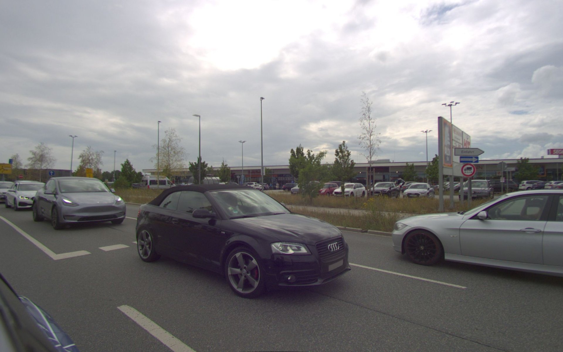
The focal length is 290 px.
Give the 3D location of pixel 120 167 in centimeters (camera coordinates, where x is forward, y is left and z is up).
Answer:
(4625, 2480, 122)

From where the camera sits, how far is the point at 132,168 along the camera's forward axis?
1850 inches

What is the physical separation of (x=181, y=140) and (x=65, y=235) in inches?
986

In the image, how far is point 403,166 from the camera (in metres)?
68.5

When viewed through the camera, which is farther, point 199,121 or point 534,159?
point 534,159

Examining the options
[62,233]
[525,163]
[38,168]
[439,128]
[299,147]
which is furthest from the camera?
[525,163]

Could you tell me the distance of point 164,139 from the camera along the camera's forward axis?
3155 centimetres

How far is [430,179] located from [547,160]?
33977mm

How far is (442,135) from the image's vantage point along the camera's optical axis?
46.7ft

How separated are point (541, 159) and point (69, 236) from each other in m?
79.7

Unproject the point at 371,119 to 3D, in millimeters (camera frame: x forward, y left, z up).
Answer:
(17348, -5614, 3172)

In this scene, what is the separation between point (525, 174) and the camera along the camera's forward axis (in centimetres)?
5941

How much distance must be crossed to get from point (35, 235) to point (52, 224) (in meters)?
1.21

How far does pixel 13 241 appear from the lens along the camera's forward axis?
7.22 meters

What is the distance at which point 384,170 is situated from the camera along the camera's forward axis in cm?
7388

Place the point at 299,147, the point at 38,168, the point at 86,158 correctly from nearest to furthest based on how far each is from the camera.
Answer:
1. the point at 299,147
2. the point at 86,158
3. the point at 38,168

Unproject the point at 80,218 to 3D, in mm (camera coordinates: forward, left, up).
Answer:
(8710, 5857, -1246)

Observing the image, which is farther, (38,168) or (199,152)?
(38,168)

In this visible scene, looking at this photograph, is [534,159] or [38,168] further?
[534,159]

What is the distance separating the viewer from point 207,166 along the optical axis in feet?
126

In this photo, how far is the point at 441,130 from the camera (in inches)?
560

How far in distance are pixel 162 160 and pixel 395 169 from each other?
59.5 meters

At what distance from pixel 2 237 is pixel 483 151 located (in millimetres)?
17254
